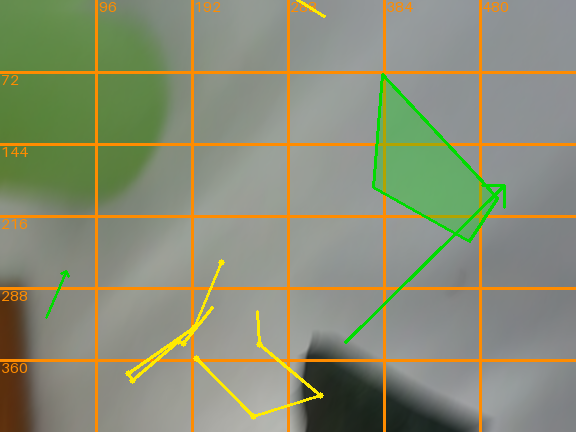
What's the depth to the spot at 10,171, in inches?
9.7 in

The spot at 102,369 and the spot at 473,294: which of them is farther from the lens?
The spot at 102,369

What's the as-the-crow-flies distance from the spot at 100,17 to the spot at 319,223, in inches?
4.5 in

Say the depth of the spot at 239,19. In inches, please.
11.2 in

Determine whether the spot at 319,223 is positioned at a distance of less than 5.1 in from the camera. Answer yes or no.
No

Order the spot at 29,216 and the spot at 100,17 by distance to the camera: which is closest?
The spot at 100,17

